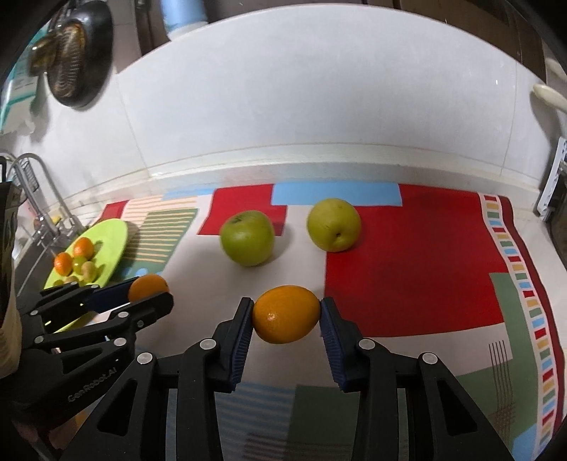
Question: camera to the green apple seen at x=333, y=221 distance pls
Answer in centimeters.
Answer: Roughly 17.6 cm.

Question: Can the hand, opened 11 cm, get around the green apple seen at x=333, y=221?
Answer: Yes

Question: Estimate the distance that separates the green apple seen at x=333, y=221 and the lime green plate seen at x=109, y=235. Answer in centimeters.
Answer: That's roughly 33.3 cm.

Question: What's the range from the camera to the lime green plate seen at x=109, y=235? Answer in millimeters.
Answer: It's 264 mm away.

